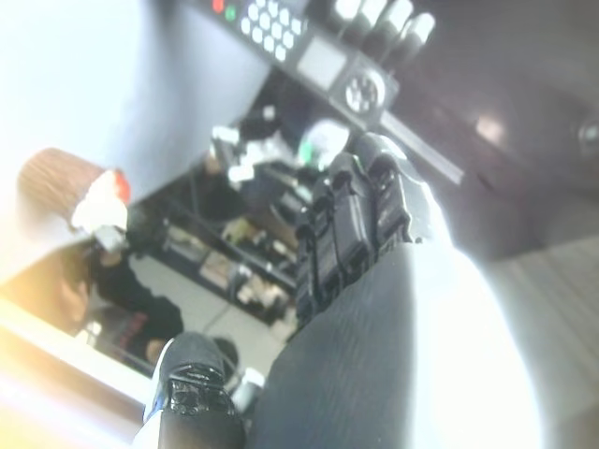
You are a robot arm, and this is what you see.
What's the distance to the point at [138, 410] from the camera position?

44.1 cm

